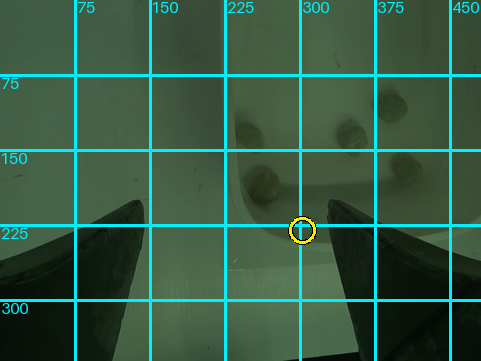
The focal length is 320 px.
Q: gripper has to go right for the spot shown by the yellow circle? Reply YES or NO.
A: YES
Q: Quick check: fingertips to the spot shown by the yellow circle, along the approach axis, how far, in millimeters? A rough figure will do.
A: 64
